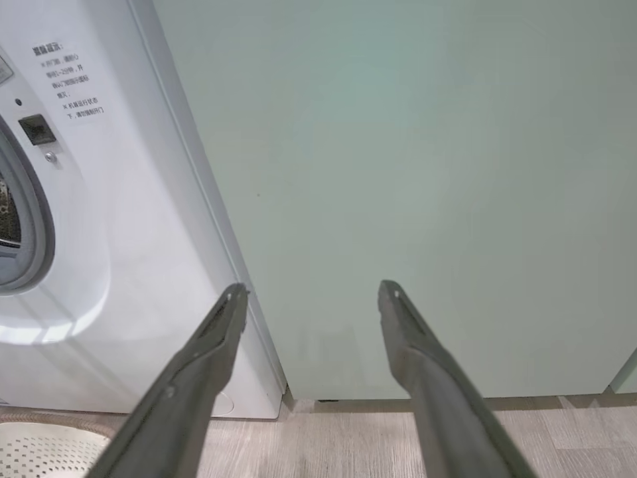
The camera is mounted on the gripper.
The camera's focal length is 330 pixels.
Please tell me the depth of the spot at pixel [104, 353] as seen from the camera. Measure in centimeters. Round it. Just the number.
41
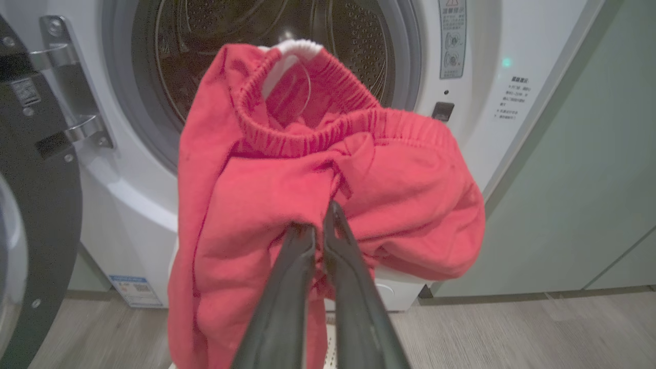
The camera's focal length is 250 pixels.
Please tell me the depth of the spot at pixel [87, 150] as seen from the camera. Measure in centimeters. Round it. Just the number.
29
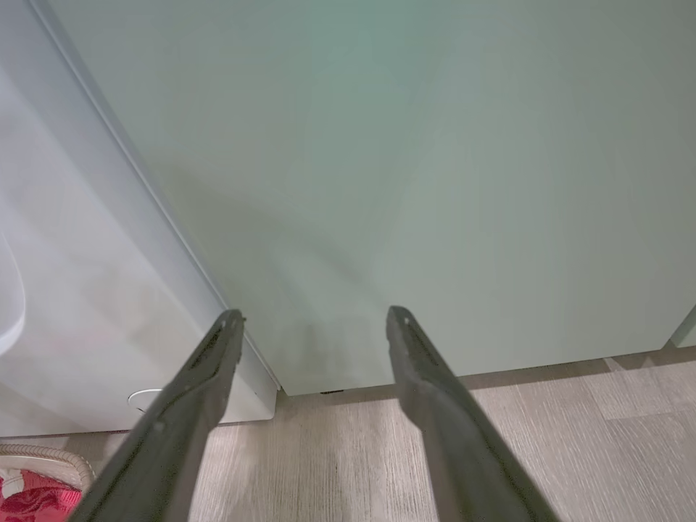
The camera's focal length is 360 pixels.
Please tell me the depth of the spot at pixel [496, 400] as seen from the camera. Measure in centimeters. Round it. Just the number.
48
